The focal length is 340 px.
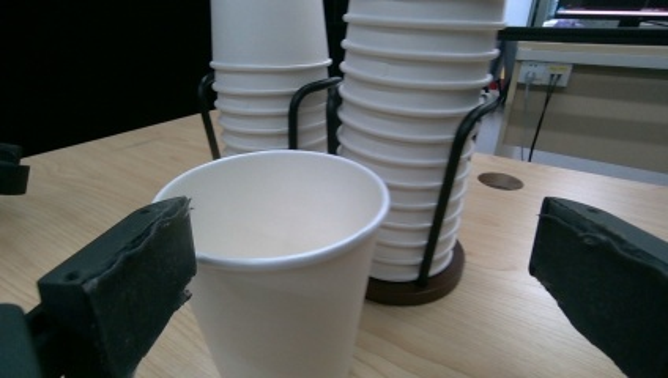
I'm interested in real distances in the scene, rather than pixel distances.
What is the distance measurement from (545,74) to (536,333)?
1415 millimetres

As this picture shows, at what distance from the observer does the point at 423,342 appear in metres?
0.20

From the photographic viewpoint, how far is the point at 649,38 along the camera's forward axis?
34.19 inches

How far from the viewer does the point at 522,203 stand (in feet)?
1.15

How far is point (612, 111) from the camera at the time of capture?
1258mm

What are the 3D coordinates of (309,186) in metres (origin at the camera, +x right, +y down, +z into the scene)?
(-0.012, -0.001, 0.173)

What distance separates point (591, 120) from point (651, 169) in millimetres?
272

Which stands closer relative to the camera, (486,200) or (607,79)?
(486,200)

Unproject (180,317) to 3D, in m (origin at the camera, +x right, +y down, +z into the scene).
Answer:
(-0.095, 0.080, 0.212)

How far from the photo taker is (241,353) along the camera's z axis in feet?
0.42

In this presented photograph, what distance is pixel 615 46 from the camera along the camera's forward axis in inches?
46.44

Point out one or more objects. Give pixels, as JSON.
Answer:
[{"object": "cup", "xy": [285, 260]}]

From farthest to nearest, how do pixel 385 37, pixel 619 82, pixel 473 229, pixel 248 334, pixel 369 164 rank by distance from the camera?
pixel 619 82
pixel 473 229
pixel 369 164
pixel 385 37
pixel 248 334

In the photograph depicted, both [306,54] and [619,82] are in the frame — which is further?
[619,82]

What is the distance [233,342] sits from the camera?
125mm

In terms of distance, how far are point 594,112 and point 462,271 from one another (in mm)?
1416

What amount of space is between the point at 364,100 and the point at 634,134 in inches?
60.25

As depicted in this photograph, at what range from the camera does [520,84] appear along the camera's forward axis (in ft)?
4.52
